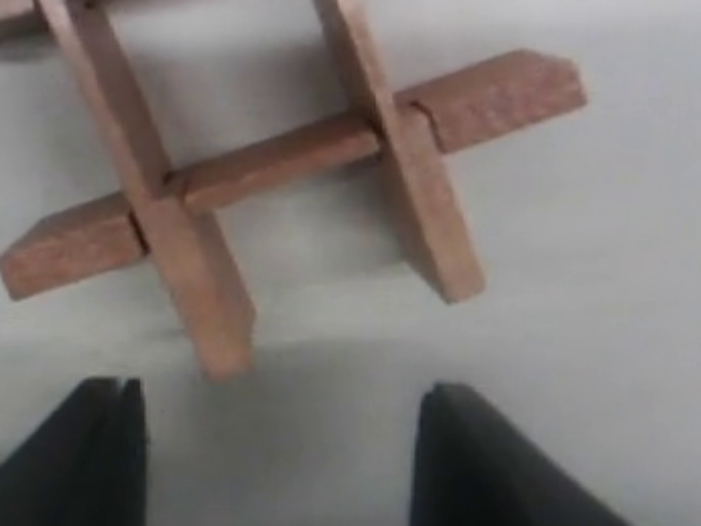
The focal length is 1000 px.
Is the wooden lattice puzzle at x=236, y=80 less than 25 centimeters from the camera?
yes
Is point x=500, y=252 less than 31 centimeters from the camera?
yes
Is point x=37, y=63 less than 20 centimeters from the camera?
yes
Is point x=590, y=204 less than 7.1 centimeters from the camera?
no
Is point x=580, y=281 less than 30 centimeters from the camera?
yes
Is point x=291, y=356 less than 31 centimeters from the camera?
yes
